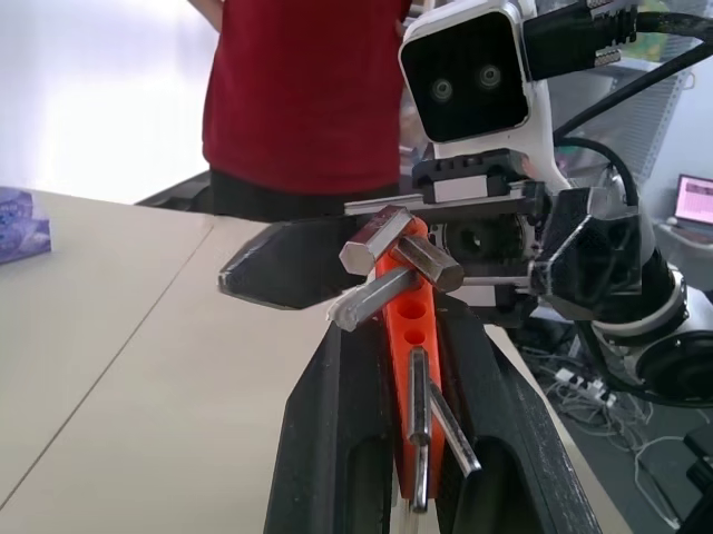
I'd like to know which is nearer the camera: the spot at (486,214) or the red hex key holder at (411,335). red hex key holder at (411,335)
depth of the spot at (574,55)
Answer in m. 0.14
Say the depth of the spot at (468,46). Answer in m. 0.15
